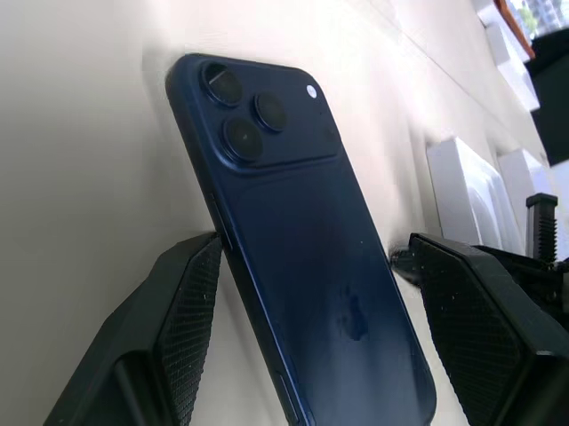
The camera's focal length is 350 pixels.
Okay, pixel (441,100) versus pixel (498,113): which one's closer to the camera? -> pixel (441,100)
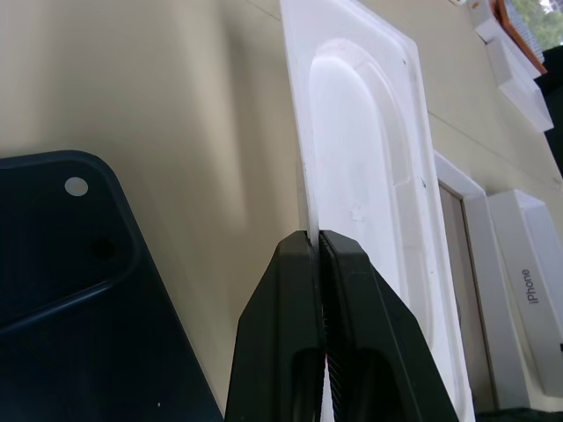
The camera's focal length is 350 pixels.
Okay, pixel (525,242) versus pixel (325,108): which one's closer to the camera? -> pixel (325,108)
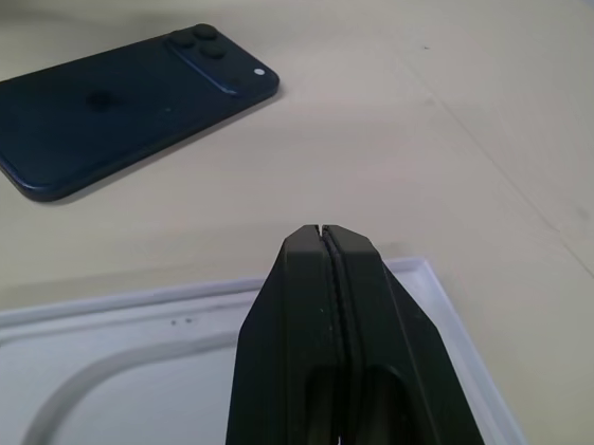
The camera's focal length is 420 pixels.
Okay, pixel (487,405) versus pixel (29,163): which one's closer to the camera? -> pixel (487,405)
